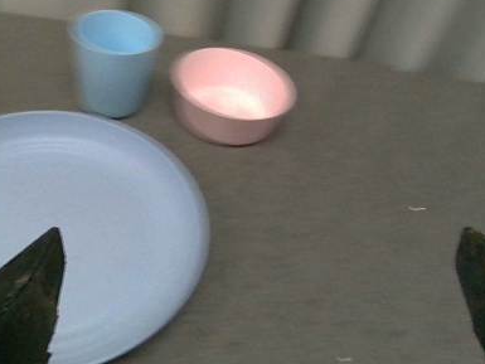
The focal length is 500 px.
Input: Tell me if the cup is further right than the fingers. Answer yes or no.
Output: No.
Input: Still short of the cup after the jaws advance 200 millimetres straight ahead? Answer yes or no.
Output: Yes.
